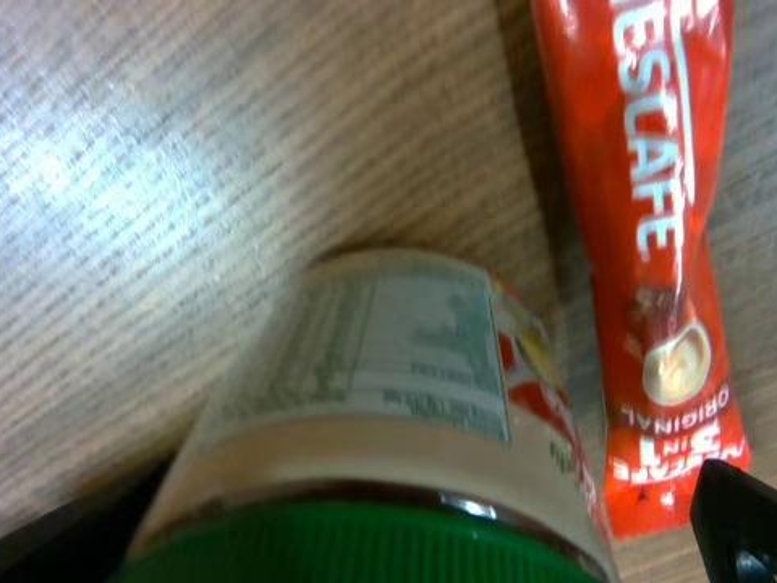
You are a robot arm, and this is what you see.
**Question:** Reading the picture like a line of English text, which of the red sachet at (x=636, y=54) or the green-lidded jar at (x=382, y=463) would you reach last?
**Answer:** The red sachet.

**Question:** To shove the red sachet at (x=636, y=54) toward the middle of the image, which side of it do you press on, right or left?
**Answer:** Right.

